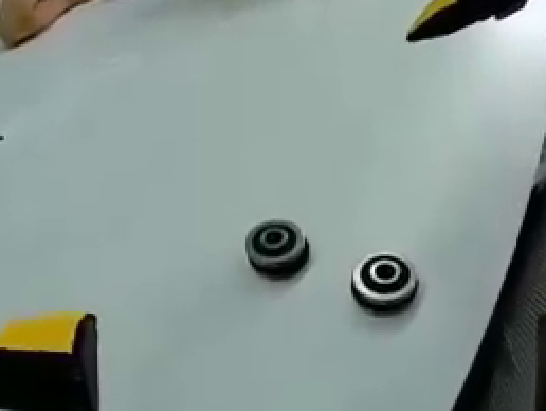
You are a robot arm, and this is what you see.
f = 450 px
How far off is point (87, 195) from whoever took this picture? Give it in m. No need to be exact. 0.42 m
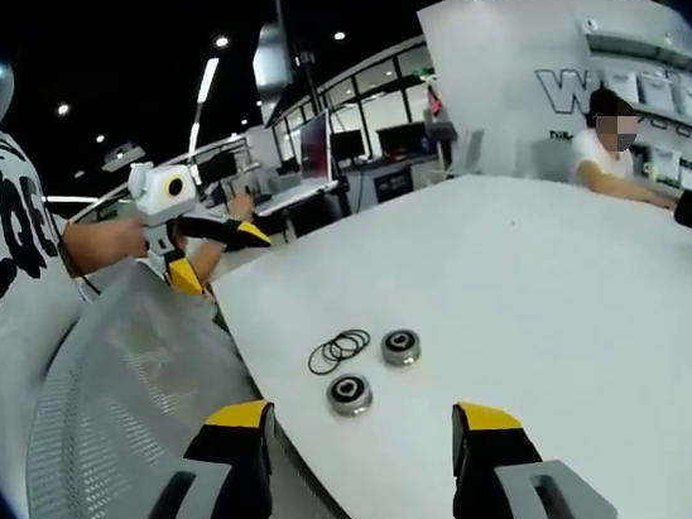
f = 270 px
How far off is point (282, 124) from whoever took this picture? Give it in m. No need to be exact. 4.18 m
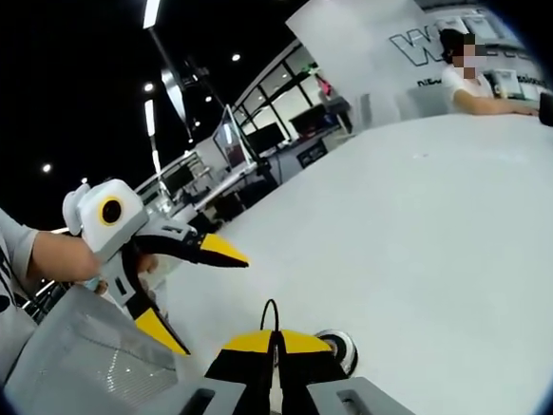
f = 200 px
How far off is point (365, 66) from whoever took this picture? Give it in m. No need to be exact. 1.48 m
